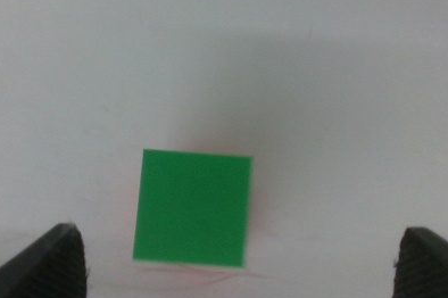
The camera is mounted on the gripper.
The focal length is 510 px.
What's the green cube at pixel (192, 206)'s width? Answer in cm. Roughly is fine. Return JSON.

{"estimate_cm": 5}

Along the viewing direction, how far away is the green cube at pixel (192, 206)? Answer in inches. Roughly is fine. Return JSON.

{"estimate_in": 9}

